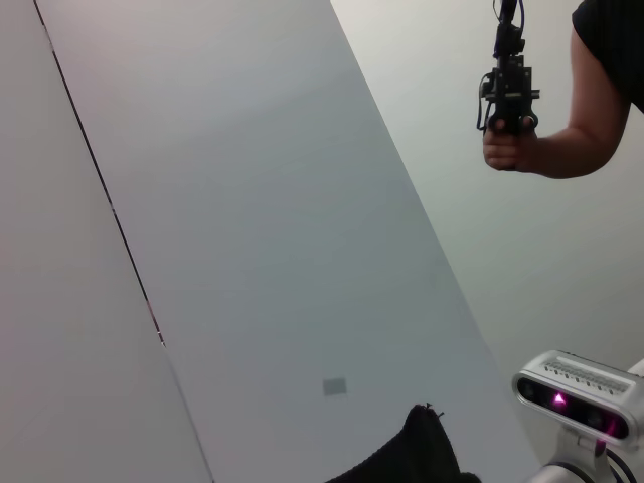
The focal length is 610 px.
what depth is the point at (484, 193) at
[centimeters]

182.9 centimeters

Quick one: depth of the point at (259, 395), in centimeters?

82.1 centimeters

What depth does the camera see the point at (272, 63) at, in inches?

34.3 inches

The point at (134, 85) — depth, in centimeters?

90.8 centimeters

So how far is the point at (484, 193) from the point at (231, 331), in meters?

1.198 meters

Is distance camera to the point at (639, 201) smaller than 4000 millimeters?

Yes

